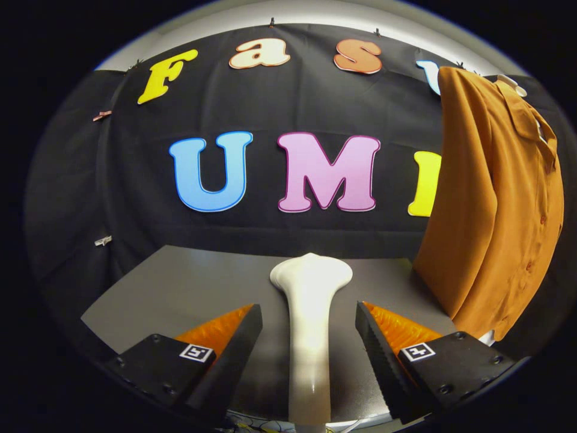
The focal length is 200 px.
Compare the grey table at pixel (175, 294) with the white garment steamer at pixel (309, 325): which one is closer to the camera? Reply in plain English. For the grey table at pixel (175, 294) versus the white garment steamer at pixel (309, 325), closer to the camera is the white garment steamer.
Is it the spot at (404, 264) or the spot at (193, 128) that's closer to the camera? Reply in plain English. Of the spot at (404, 264) and the spot at (193, 128), the one in front from the camera's view is the spot at (404, 264).
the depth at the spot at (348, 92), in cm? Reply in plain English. Seen from the camera, the spot at (348, 92) lies at a depth of 56.9 centimetres.
